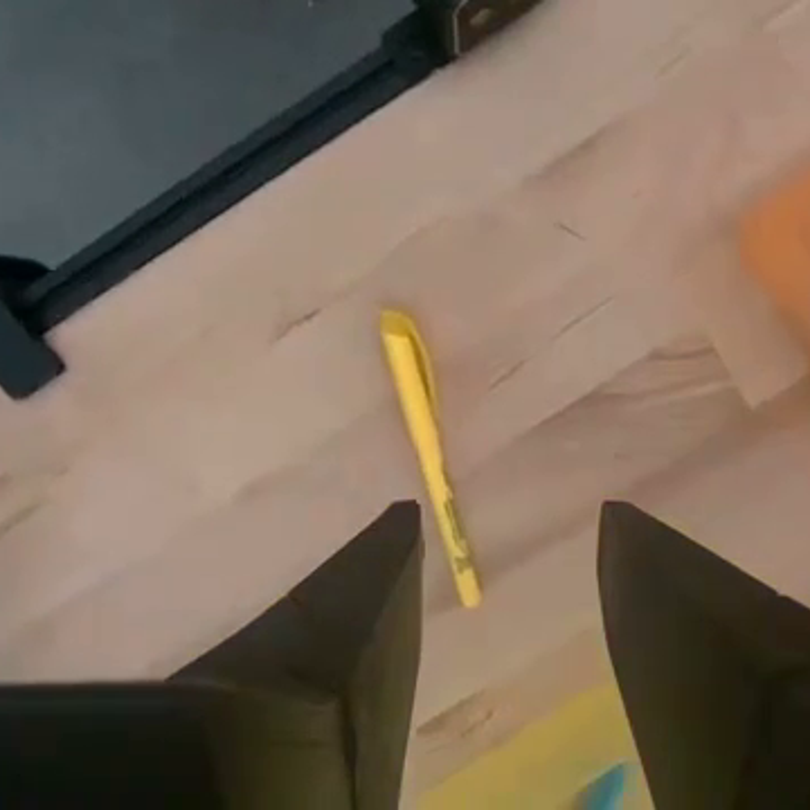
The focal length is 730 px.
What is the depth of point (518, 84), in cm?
30.4
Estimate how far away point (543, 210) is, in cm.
31.1
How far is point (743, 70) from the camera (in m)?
0.30
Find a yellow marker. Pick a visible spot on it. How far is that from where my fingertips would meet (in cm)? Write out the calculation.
Where the fingertips would meet: pixel (516, 535), depth ~ 10.9 cm
Yellow marker: pixel (433, 457), depth ~ 31.9 cm
Ahead = object depth - fingertip depth = 31.9 - 10.9 = 21.0 cm
Right of the fingertips ~ -1.6 cm
Down from the fingertips ~ 0.2 cm
Distance = sqrt(ahead**2 + right**2 + down**2) = sqrt(21.0**2 + (-1.6)**2 + 0.2**2) = 21.1 cm
